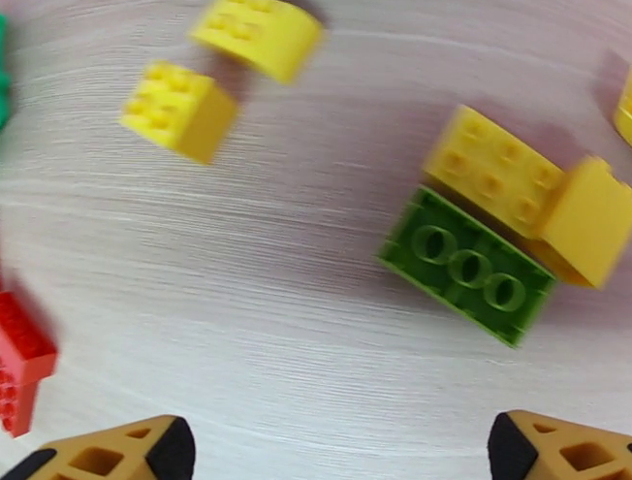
How far away from the viewer does the green brick near (466, 265) sit, in m?
=> 0.14
Please report the distance between the lens and the spot at pixel (423, 230). I need it in m.
=> 0.14
How much distance lies between the spot at pixel (268, 329) and the green brick near (466, 265), point to point, in m?
=> 0.09
Estimate the camera's range to the spot at pixel (268, 329). I need it in m.
=> 0.18
Is the spot at pixel (404, 93) in front of the spot at pixel (11, 317), as seen from the camera?
=> yes
At what distance from the camera does the spot at pixel (154, 379) appear, in m?
=> 0.19
Tell me the distance from the camera to the spot at pixel (369, 34). I need it in m.
=> 0.17
Range to the spot at pixel (584, 21), in m?
=> 0.15
